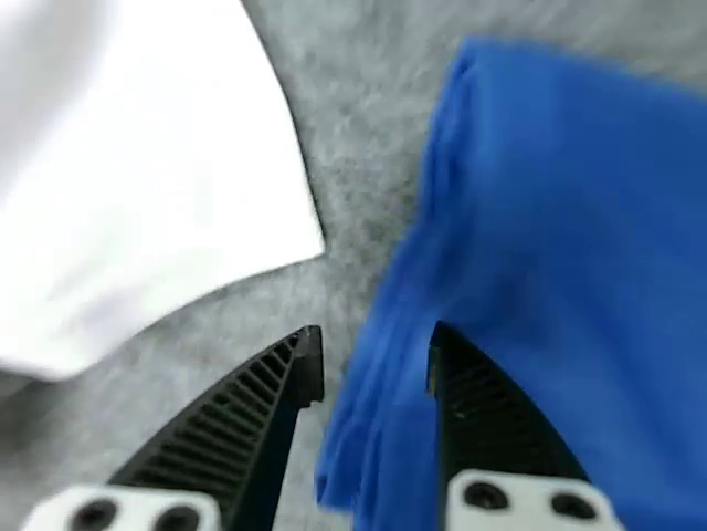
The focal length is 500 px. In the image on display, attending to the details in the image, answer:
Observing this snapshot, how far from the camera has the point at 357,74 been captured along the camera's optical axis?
0.380 feet

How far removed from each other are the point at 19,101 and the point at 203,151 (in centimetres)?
4.2

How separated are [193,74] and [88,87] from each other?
0.024 metres

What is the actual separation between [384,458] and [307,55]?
110 millimetres

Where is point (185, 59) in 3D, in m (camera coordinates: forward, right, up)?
(0.112, -0.034, 0.044)

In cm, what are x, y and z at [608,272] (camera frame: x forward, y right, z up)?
(12.4, 6.6, -0.3)

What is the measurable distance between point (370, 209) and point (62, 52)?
7.7 centimetres

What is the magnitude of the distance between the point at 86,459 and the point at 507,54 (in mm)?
169

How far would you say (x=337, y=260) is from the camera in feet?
0.418

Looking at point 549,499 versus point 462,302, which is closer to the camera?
point 549,499

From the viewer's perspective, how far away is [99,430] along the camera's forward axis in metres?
0.156

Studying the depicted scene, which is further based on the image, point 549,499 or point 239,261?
point 239,261

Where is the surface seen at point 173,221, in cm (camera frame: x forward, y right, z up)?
(12.5, -4.1, 0.9)

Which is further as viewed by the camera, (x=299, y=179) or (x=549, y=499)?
(x=299, y=179)

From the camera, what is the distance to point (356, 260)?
0.127 meters

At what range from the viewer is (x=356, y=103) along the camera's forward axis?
0.117m

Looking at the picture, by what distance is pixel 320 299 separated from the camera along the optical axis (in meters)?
0.132

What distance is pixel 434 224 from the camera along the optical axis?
12.4cm

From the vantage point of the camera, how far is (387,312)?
0.133 metres

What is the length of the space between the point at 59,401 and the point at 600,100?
165 millimetres

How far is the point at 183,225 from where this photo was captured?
125mm
